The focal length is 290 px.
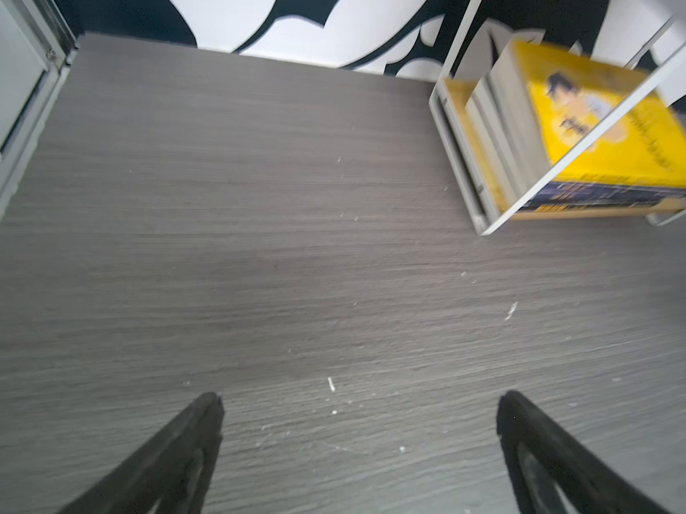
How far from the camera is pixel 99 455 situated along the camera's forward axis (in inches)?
7.44

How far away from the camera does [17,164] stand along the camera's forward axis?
0.259 metres

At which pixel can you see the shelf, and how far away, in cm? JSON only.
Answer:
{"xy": [461, 146], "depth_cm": 32.8}

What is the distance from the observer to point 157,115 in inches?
12.02

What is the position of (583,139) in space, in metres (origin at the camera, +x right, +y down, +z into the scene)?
(0.176, -0.080, 0.198)

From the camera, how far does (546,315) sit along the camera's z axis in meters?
0.283

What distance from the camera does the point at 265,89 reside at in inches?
13.74

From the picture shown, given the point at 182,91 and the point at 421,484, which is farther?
the point at 182,91

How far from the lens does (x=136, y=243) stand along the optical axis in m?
0.247

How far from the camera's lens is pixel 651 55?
0.458 m

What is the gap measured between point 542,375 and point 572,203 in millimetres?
169

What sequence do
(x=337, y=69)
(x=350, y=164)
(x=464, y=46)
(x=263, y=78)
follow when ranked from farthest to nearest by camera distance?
1. (x=464, y=46)
2. (x=337, y=69)
3. (x=263, y=78)
4. (x=350, y=164)

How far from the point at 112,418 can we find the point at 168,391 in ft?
0.105

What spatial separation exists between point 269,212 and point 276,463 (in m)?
0.189

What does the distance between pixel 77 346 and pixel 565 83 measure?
18.79 inches

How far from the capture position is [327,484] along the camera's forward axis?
20.0cm

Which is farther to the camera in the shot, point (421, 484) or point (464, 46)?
point (464, 46)

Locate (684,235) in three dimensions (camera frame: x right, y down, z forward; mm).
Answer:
(471, -27, 369)
